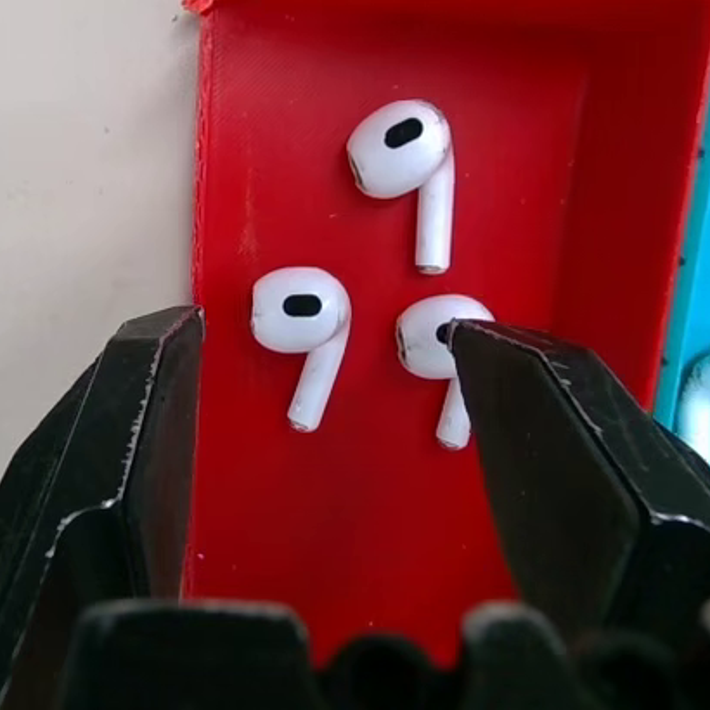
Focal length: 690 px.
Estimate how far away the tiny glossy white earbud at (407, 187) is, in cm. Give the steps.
Physical span ≈ 1.6 cm
Endpoints: (364, 193), (454, 182)
Apparent span = √((454 − 364)² + (193 − 182)²) = 91 px
Distance from the camera = focal length × physical span ÷ apparent span = 690 × 1.6 ÷ 91 = 12.1 cm
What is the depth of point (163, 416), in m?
0.073
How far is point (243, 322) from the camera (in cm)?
12.8
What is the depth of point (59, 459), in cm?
6.6
